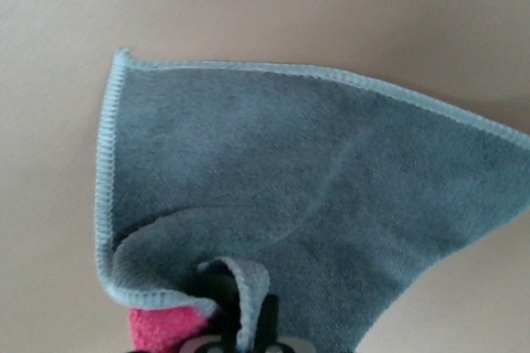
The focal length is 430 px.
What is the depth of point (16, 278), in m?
0.22
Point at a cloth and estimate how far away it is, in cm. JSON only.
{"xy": [330, 180], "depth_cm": 19.6}
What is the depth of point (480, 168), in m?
0.20
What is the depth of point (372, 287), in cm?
20.9
